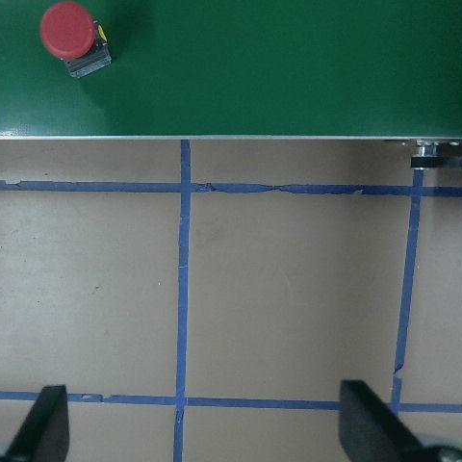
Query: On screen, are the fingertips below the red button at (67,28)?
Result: Yes.
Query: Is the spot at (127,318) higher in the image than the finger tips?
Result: Yes.
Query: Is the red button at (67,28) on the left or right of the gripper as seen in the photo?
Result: The answer is left.
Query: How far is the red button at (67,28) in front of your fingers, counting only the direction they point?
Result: 188 mm along the approach axis.
